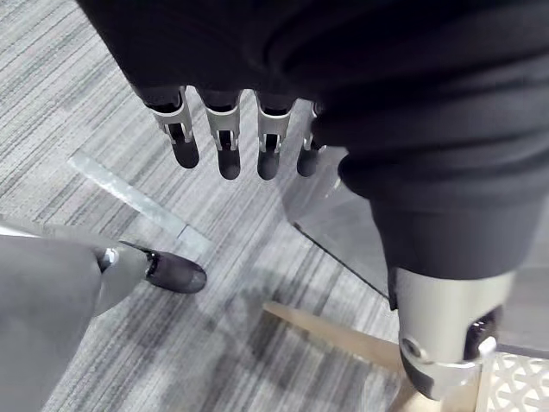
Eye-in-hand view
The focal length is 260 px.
<question>Quick one: depth of the surface at x=399, y=355? [inches] Return JSON.</question>
<answer>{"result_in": 10.9}</answer>
<question>how far away is the surface at x=147, y=35 from the camera in this shot
[inches] Return JSON.</question>
<answer>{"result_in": 2.6}</answer>
<question>What's the depth to the surface at x=53, y=199? [inches] Return JSON.</question>
<answer>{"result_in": 19.6}</answer>
